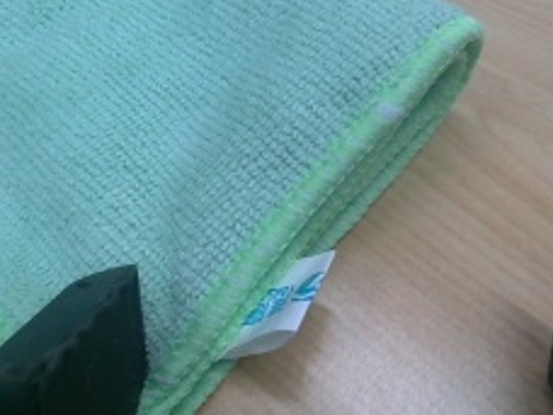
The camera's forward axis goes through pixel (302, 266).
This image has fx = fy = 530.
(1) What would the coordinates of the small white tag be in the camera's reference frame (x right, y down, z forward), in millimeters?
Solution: (-5, 9, 84)
